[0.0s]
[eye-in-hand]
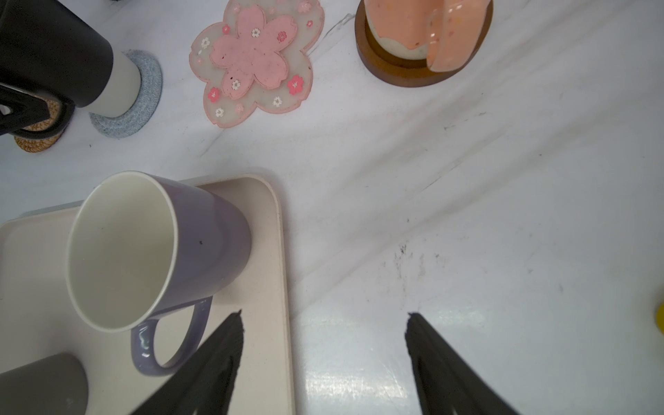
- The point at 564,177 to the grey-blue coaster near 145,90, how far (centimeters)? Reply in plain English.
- A straight line from the point at 564,177 to the grey-blue coaster near 145,90 would be 40.1cm long.
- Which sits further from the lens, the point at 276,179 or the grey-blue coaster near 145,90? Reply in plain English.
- In terms of distance to the camera, between the grey-blue coaster near 145,90 and the point at 276,179 the larger belongs to the grey-blue coaster near 145,90.
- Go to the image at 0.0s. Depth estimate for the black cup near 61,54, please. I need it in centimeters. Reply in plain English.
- From where the picture was taken, the black cup near 61,54 is about 19.8cm away.
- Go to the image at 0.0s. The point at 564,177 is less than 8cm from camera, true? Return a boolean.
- False
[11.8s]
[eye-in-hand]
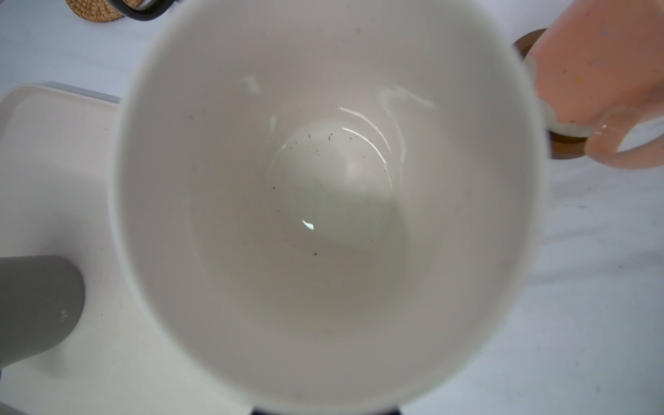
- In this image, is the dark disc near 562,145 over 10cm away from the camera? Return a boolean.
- True
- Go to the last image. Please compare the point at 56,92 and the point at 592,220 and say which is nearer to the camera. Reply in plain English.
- Between the point at 56,92 and the point at 592,220, the one that comes first in depth is the point at 592,220.
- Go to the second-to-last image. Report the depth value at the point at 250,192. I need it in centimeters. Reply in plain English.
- From the lens, the point at 250,192 is about 21.7cm away.
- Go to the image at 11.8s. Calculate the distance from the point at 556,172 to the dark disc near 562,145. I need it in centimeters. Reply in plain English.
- The segment joining the point at 556,172 and the dark disc near 562,145 has a length of 2.1cm.
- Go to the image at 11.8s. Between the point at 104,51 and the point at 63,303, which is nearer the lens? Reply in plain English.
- Out of the point at 63,303 and the point at 104,51, closest to the camera is the point at 63,303.
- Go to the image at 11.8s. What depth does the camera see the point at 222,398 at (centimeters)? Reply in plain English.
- Looking through the camera, the point at 222,398 is about 18.6cm away.
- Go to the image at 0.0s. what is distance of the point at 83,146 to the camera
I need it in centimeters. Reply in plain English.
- The point at 83,146 sits 28.8cm from the camera.
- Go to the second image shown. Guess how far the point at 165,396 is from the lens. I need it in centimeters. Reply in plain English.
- The camera sees the point at 165,396 at a depth of 19.0cm.
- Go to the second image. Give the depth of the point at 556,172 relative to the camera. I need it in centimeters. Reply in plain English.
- Looking through the camera, the point at 556,172 is about 19.6cm away.
